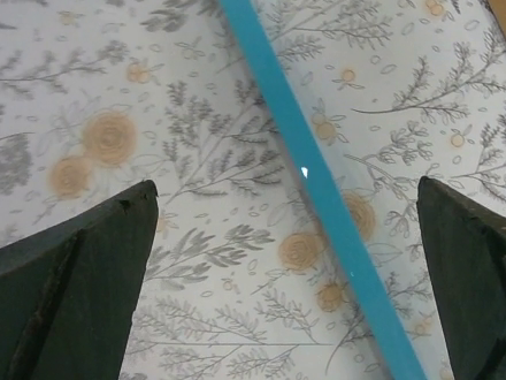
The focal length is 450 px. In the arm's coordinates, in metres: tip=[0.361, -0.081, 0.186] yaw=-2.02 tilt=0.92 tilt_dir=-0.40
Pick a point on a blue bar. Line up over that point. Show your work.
Blue bar: at (383, 320)
Going straight down, the gripper lands at: (303, 176)
Gap right in the picture ≈ 0.054 m
Gap up in the picture ≈ -0.100 m
Picture right, in the arm's axes = (cos(yaw), sin(yaw)) = (cos(-2.02), sin(-2.02)) = (-0.434, -0.901)
Picture up, in the arm's axes = (-sin(yaw), cos(yaw)) = (0.901, -0.434)
Move = gap right · picture right + gap up · picture up = 0.054 · (-0.434, -0.901) + (-0.100) · (0.901, -0.434) = (-0.114, -0.005) m
Goal = tip + move = (0.361, -0.081) + (-0.114, -0.005) = (0.247, -0.086) m
Distance to move = √((-0.114)² + (-0.005)²) = 0.114 m
Lined up already (within 0.02 m)? 0.114 ≥ 0.02, so no
